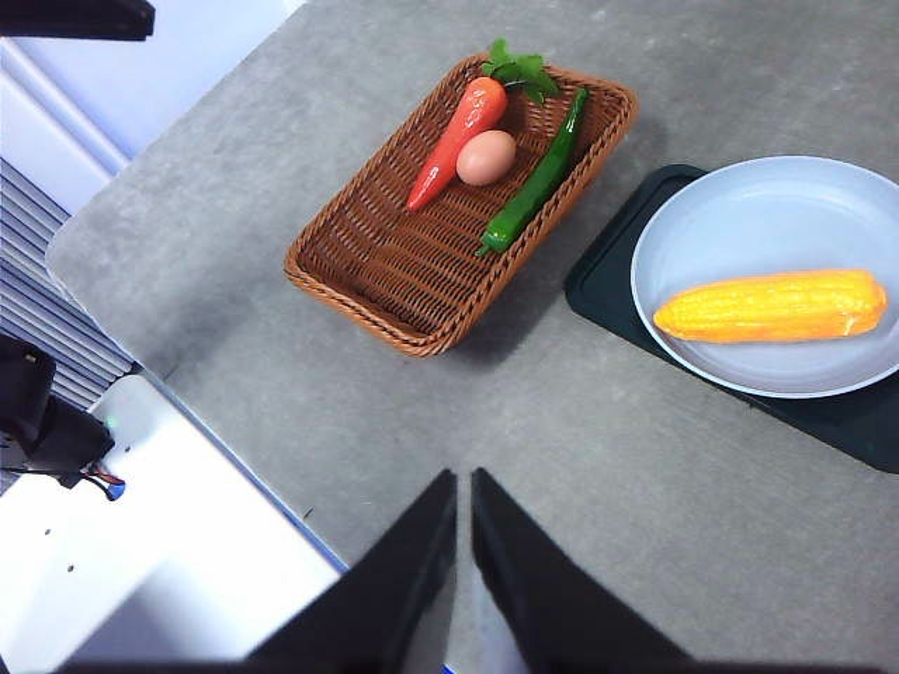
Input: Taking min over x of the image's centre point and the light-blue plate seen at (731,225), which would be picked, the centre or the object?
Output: the centre
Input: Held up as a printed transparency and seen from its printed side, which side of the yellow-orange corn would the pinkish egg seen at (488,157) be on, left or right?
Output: left
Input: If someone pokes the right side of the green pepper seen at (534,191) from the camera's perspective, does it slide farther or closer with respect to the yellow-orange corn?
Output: farther
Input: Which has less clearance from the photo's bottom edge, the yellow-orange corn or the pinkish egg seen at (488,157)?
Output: the yellow-orange corn
